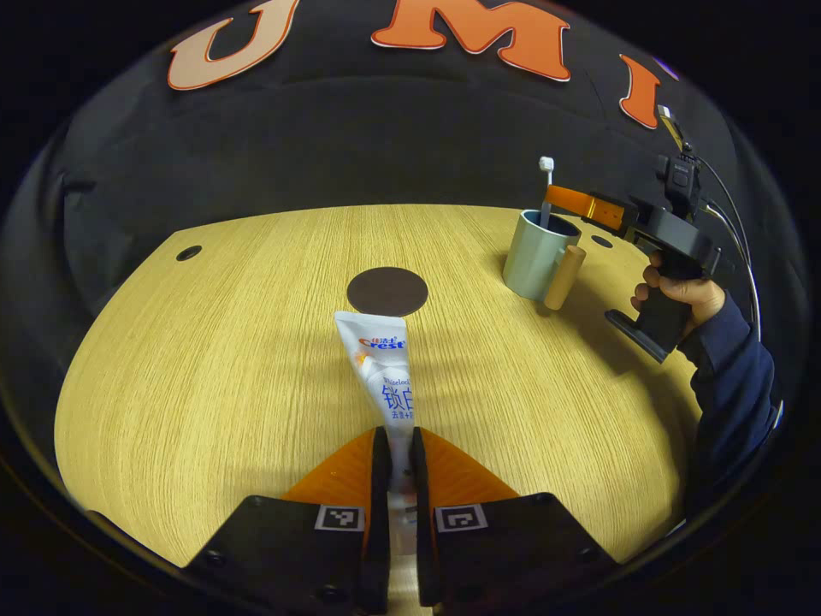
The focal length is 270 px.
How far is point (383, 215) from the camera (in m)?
0.548
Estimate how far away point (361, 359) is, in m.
0.144
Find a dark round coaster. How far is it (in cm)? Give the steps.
Pixel: (388, 289)
Endpoints: (347, 291), (427, 291)
Size in pixels = 427 - 347 = 80 px
Actual size ≈ 10.2 cm
Depth = focal length * actual size / size in pixels = 270 * 10.2 / 80 = 34.4 cm
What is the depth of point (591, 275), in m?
0.407
